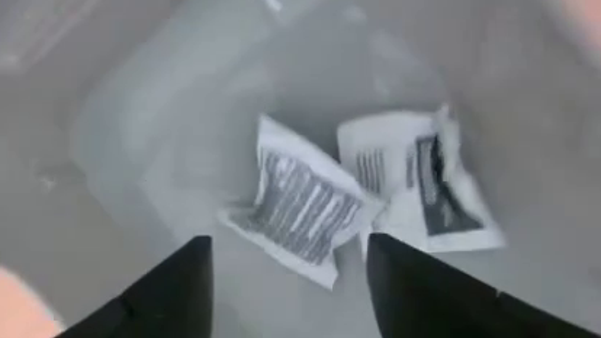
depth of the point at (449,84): 0.164 metres
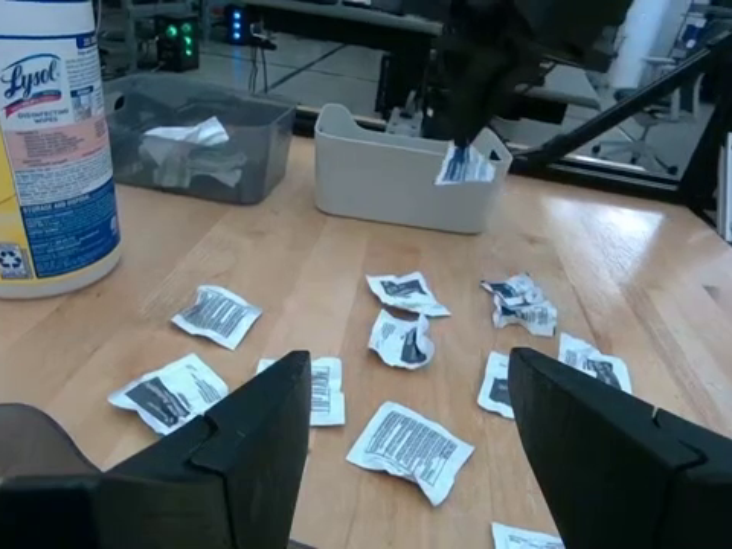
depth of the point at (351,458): 0.251 metres
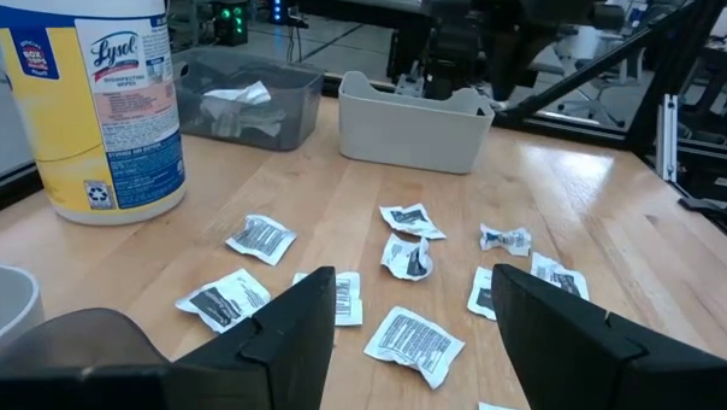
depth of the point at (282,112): 0.477 metres
